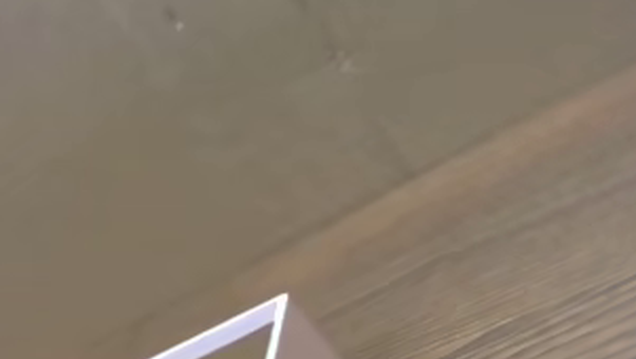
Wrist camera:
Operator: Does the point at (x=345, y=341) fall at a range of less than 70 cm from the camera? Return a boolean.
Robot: true
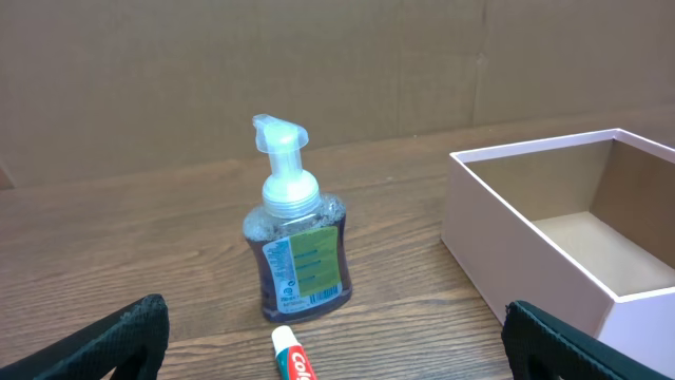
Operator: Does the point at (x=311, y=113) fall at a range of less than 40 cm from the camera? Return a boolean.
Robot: false
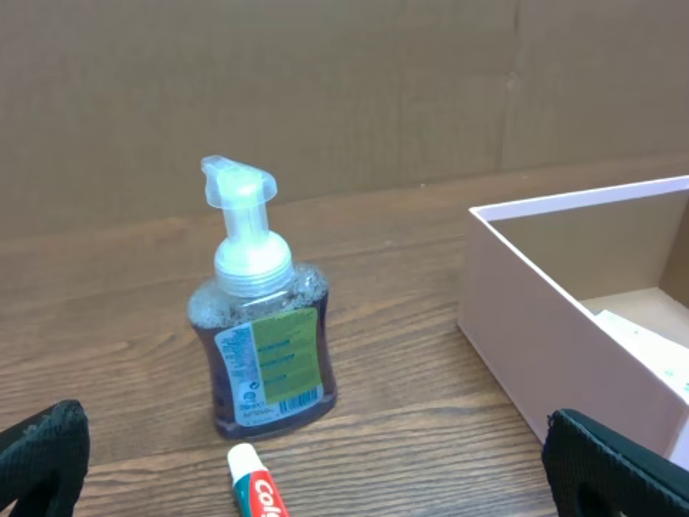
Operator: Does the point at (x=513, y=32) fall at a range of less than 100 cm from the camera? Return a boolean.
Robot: true
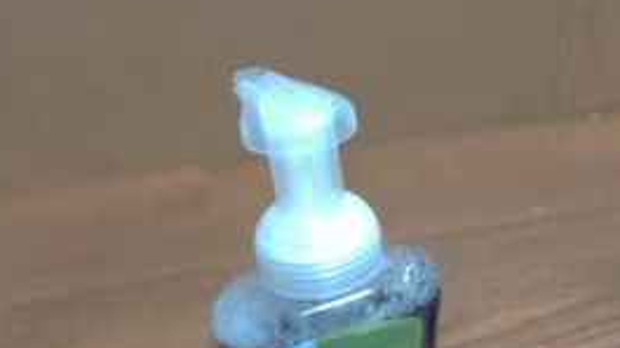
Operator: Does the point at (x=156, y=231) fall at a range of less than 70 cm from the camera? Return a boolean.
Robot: true
